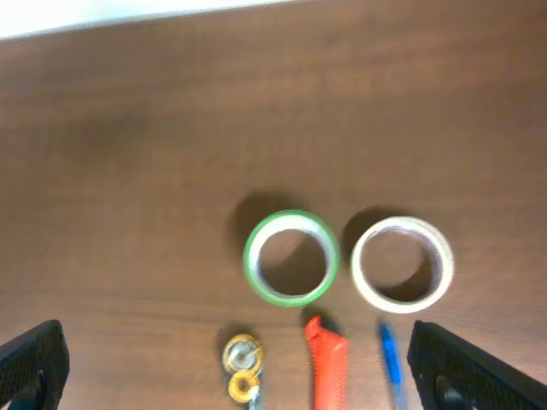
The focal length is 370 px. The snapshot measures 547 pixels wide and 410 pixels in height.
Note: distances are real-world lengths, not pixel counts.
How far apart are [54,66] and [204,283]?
383mm

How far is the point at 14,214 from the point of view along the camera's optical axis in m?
0.450

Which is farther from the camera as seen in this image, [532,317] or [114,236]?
[114,236]

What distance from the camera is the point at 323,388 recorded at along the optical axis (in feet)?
1.187

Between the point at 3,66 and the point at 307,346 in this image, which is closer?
the point at 307,346

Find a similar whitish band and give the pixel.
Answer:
(443, 262)

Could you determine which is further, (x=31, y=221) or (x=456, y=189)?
(x=31, y=221)

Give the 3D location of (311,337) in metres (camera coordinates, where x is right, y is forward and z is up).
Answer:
(0.037, 0.373, -0.132)

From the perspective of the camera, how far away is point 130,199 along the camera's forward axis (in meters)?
0.440

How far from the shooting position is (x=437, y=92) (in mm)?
436

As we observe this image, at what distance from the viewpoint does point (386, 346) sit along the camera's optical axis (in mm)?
369

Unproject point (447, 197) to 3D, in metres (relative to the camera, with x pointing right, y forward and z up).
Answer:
(0.182, 0.407, 0.008)

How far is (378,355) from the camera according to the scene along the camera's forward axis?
37.5 centimetres

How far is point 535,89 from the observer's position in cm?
42.7

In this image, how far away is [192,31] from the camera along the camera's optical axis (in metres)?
0.491

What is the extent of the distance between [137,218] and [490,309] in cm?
38.8

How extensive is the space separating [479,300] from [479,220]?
80 millimetres

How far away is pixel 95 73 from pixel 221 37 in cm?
18.3
